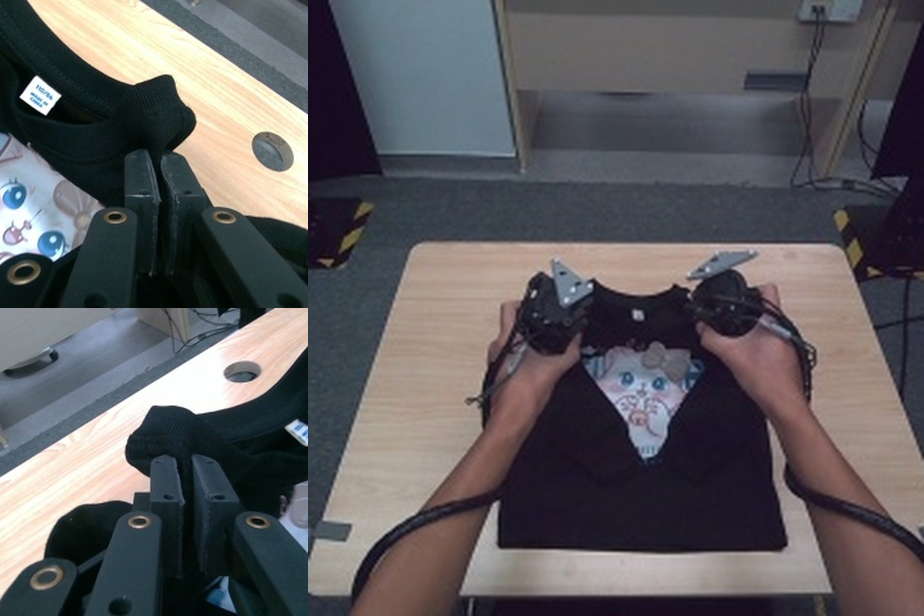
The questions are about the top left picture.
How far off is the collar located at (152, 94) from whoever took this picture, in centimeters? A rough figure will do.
It's roughly 10 centimeters from the lens.
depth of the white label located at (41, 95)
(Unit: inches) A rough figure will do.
The depth is 5 inches.
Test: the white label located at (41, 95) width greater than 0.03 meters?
no
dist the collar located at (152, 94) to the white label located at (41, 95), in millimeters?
I get 52 millimeters.
